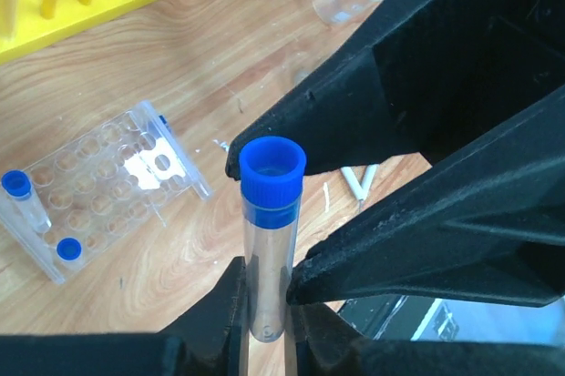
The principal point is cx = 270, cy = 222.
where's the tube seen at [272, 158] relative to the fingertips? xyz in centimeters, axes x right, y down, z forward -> (0.1, -3.2, -6.7)
